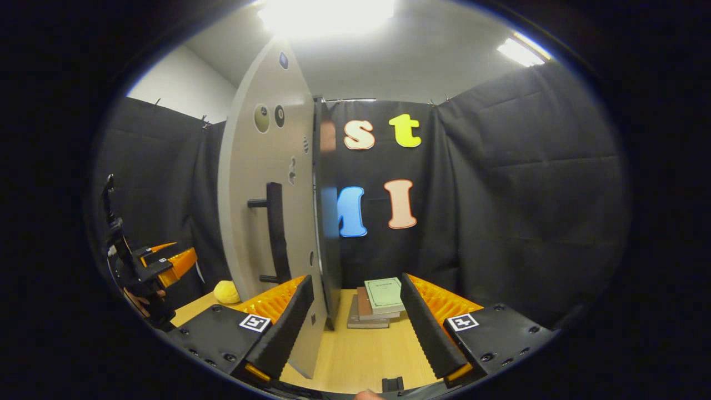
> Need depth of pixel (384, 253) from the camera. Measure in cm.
94.6 centimeters
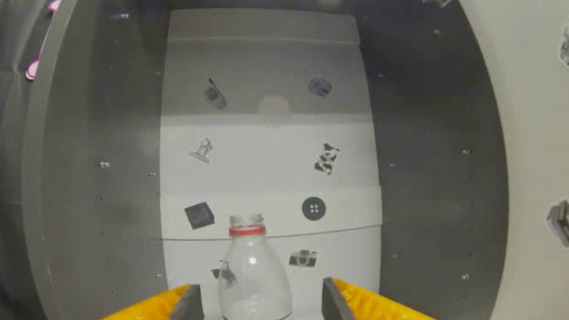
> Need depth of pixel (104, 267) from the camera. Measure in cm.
20.1 centimeters
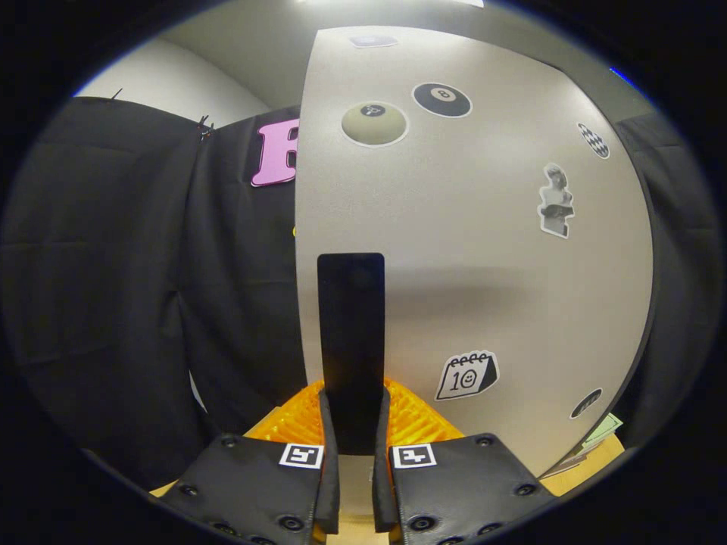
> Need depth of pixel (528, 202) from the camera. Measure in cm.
12.5 centimeters
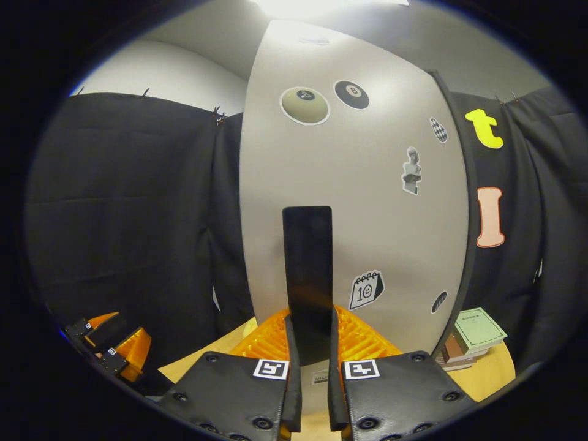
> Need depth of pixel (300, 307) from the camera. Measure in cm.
11.9 centimeters
